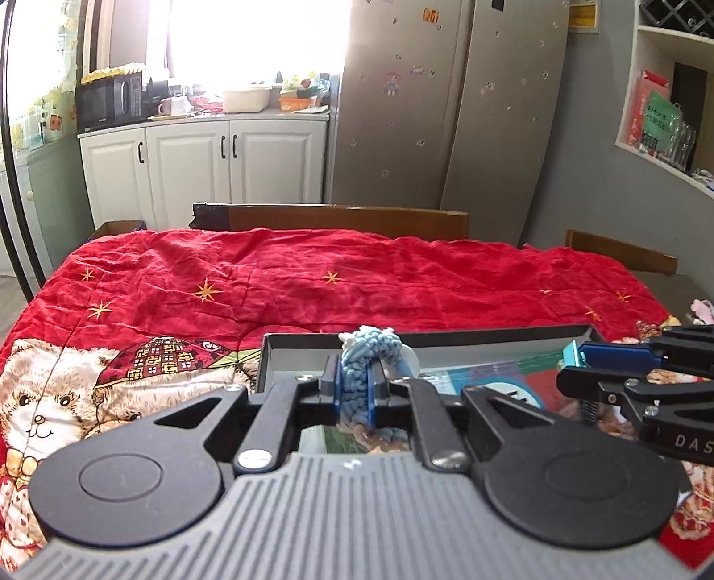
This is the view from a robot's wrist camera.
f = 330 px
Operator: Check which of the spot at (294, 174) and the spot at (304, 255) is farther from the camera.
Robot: the spot at (294, 174)
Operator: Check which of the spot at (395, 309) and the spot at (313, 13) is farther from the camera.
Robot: the spot at (313, 13)
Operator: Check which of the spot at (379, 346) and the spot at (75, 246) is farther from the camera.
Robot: the spot at (75, 246)
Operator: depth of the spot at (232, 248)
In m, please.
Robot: 0.384 m
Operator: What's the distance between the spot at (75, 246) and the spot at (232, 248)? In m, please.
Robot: 1.860 m
